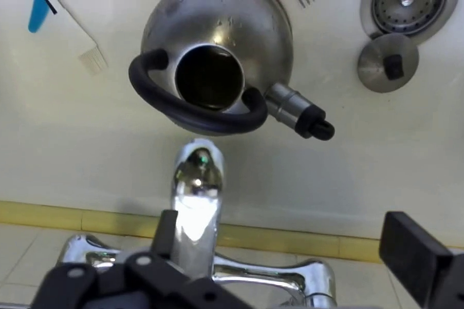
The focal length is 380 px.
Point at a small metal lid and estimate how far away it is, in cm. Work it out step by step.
Location: (375, 66)
Edges: (387, 34), (387, 92)
Size in the image = 92 − 34 = 58 px
True size ≈ 7.2 cm
Depth = focal length × true size / size in the image = 380 × 7.2 / 58 = 47.2 cm
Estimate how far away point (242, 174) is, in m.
0.52
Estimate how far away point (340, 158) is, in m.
0.55
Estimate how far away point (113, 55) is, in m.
0.53
